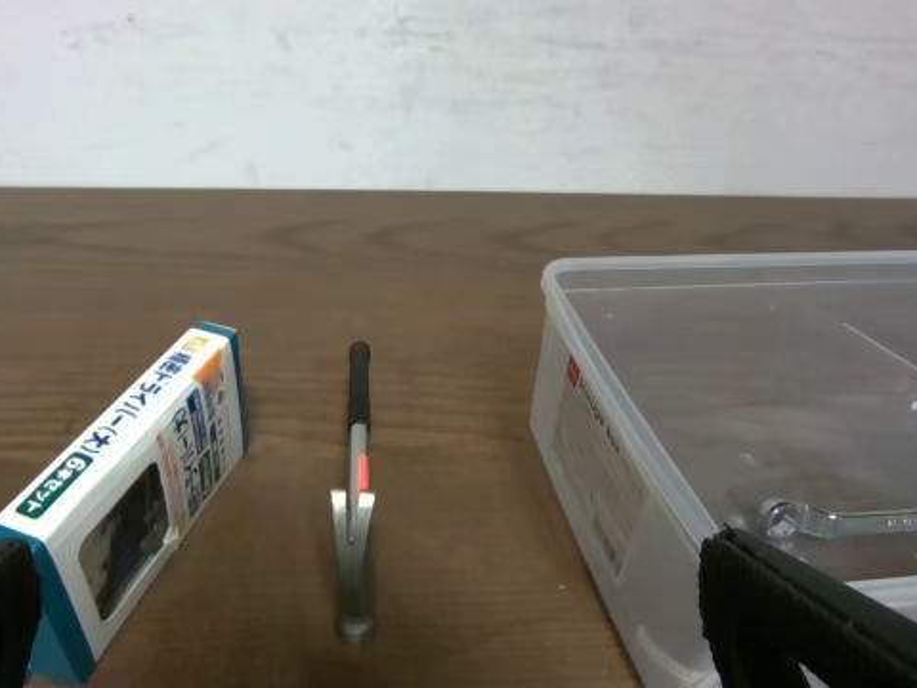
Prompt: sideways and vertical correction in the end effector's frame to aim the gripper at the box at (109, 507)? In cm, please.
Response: Left by 9.9 centimetres, down by 7.5 centimetres

